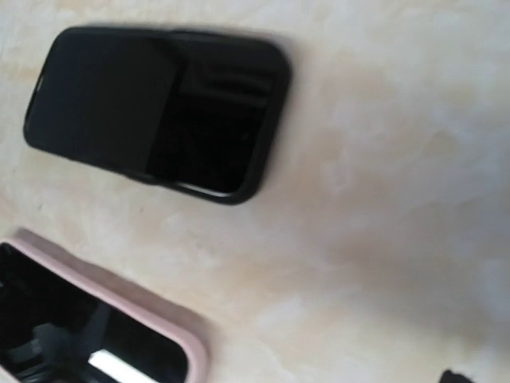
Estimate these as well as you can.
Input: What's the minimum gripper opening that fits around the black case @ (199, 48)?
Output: About 0.077m.
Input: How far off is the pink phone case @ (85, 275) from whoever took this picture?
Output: Roughly 0.204m.
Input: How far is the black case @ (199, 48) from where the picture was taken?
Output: Somewhere near 0.187m.
